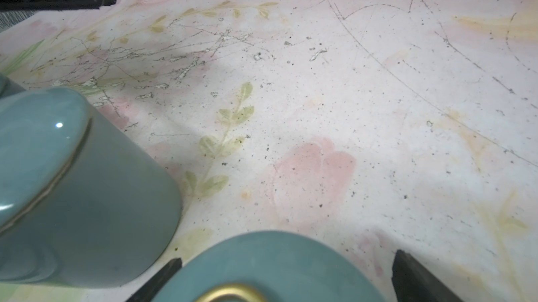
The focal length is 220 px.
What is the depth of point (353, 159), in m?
0.163
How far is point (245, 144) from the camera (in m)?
0.186
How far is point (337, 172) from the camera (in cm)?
15.9
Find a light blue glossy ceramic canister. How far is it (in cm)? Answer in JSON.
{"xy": [76, 202], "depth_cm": 9.3}
